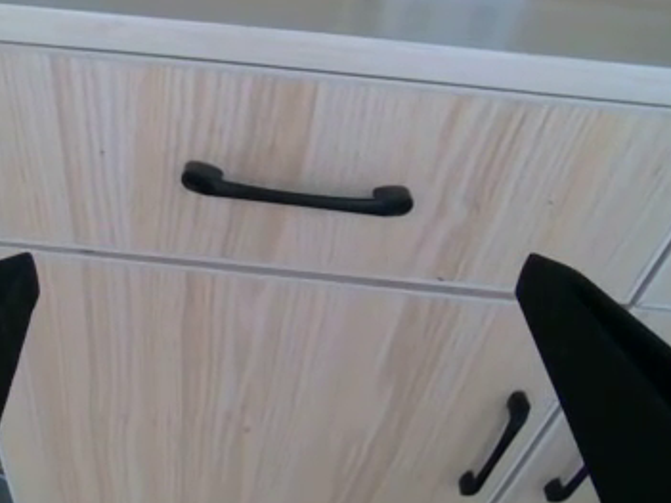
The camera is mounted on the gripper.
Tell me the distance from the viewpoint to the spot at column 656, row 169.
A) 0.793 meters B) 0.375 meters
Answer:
B) 0.375 meters
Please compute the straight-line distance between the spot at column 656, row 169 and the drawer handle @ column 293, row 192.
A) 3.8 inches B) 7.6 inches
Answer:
B) 7.6 inches
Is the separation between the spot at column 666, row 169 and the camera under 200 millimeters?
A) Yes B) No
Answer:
B) No
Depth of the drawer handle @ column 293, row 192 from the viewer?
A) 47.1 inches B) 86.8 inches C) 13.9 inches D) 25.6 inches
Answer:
C) 13.9 inches
